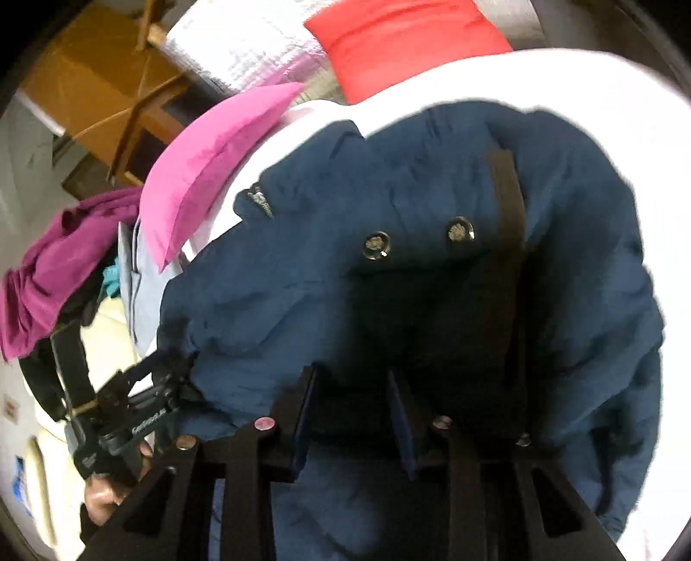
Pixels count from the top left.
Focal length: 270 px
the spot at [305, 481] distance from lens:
0.120 meters.
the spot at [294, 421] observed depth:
0.082 meters.
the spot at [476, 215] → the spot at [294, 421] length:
0.106 meters.
